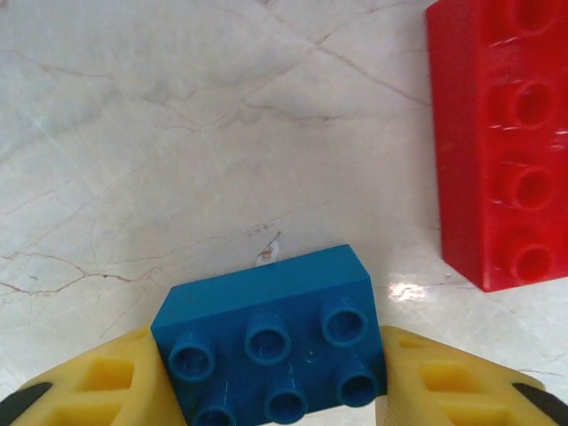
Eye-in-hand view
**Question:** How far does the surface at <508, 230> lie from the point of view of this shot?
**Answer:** 0.073 metres.

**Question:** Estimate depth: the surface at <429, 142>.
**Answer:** 0.087 metres.

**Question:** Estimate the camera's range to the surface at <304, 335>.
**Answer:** 0.077 metres.

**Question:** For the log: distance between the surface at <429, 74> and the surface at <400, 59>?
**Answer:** 0.008 metres.

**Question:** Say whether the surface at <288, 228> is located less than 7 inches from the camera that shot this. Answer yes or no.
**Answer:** Yes.

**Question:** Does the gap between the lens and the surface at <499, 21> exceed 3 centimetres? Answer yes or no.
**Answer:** Yes.

